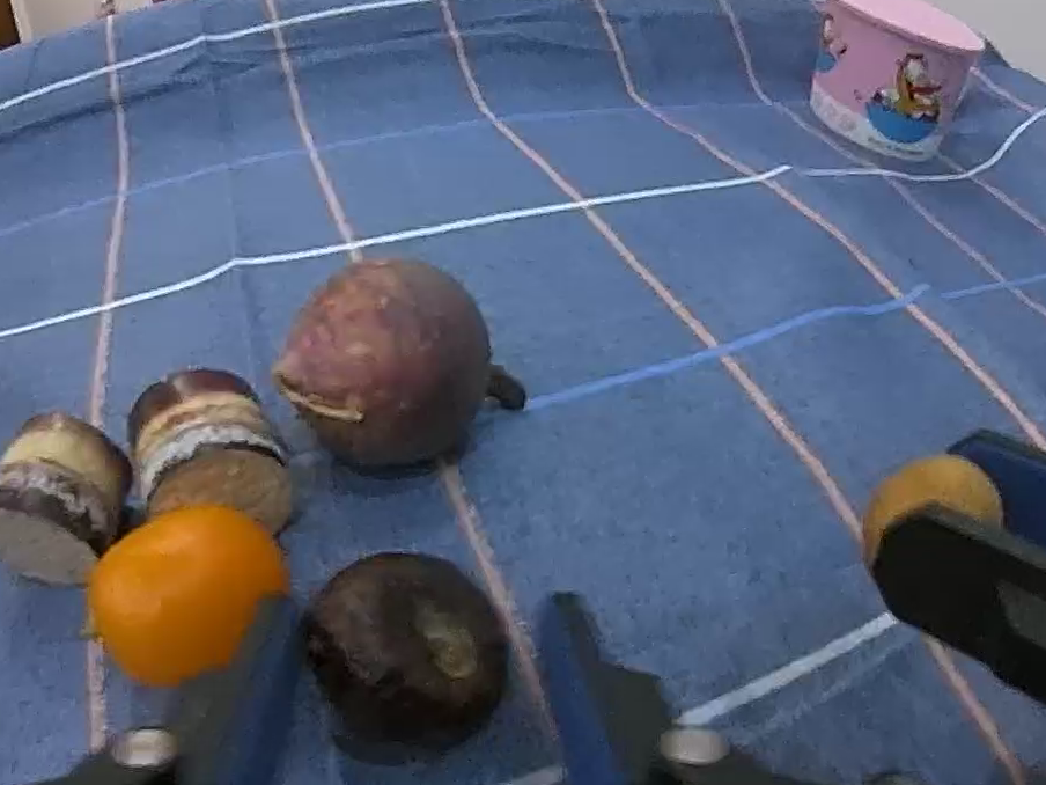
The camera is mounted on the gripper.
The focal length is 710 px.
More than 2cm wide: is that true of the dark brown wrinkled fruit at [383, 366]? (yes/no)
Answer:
yes
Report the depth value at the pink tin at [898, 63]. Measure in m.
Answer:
0.267m
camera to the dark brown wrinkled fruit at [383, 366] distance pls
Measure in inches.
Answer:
5.6in
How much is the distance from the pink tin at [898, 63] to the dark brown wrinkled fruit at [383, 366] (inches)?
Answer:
13.2in
